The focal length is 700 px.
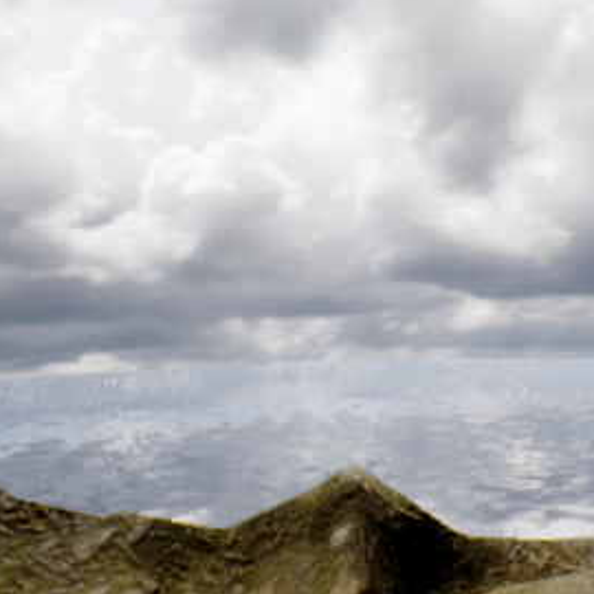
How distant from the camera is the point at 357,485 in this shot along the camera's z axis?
101 feet

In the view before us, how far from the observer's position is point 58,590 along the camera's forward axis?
91.8 feet

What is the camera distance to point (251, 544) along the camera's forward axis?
99.8 feet

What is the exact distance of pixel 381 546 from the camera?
28.5 metres

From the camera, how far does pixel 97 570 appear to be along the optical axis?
28813mm

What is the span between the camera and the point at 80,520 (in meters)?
31.5

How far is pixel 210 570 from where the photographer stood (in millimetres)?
29677

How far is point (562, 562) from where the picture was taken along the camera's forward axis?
30.1 meters
